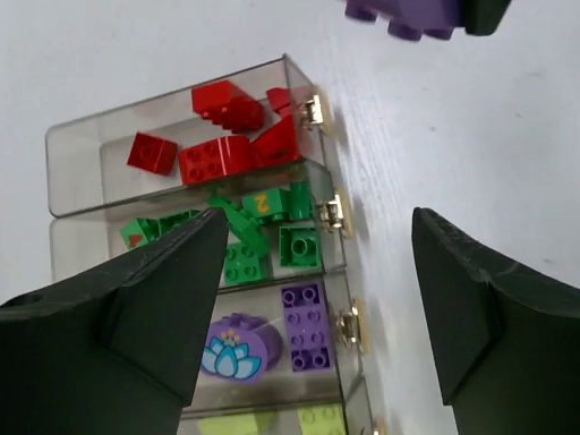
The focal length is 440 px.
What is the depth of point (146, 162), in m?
0.39
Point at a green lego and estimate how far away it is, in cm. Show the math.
Location: (298, 241)
Edge pixels: (300, 227), (300, 267)
Apparent span = 267 − 227 = 40 px
Actual span ≈ 3.2 cm
Depth = focal length × actual span ÷ apparent span = 440 × 3.2 ÷ 40 = 35.2 cm
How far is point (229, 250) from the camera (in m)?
0.35
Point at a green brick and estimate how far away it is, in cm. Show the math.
Location: (139, 231)
Edge pixels: (123, 239), (157, 222)
Apparent span = √((157 − 123)² + (239 − 222)²) = 38 px
Actual span ≈ 3.0 cm
Depth = focal length × actual span ÷ apparent span = 440 × 3.0 ÷ 38 = 34.7 cm
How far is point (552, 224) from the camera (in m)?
0.32
